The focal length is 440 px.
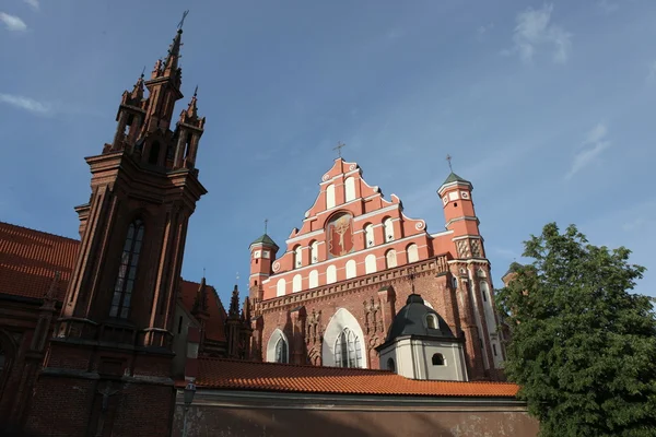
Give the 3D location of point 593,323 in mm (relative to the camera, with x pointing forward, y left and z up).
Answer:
(16500, -9856, -3922)

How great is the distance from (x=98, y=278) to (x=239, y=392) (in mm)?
5779

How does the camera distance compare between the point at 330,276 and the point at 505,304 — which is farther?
the point at 330,276

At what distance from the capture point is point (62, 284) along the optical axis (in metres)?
16.6

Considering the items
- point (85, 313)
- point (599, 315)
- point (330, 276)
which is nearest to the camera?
point (85, 313)

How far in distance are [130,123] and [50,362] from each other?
374 inches

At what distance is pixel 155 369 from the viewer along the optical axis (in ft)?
44.7

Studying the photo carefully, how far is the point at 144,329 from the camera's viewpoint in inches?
553

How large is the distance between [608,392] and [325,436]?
1001cm

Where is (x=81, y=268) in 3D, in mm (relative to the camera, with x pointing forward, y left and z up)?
(13875, 7707, -1555)

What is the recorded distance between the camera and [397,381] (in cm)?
1873

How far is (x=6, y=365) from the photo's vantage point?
47.0 ft

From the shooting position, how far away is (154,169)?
1694 cm

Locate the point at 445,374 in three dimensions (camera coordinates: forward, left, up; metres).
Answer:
(22.34, -5.92, -7.84)

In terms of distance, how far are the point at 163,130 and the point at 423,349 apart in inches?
628

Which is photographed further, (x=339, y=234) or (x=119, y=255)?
(x=339, y=234)

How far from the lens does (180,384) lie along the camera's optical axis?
45.6 ft

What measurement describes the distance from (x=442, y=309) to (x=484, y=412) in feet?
26.6

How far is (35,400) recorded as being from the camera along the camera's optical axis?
1181 cm

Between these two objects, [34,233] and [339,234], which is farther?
[339,234]

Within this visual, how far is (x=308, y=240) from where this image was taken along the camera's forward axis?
3403cm

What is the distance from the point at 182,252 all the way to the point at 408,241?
16876 mm

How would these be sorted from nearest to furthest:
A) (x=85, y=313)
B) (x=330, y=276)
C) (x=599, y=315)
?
(x=85, y=313), (x=599, y=315), (x=330, y=276)
